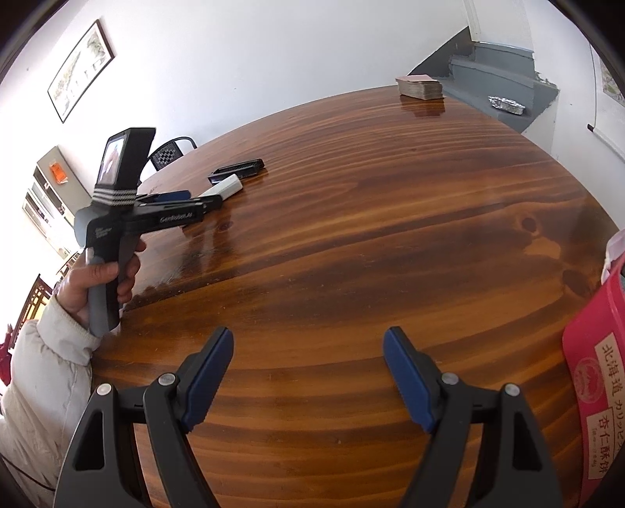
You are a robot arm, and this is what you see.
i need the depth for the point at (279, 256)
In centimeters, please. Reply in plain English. The range from the camera to the point at (279, 256) is 19.2 cm.
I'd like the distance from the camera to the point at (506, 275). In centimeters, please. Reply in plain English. The camera sees the point at (506, 275) at a depth of 11.7 cm.
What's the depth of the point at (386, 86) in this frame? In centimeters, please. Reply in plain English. The depth of the point at (386, 86) is 50.6 cm.
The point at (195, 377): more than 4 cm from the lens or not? yes
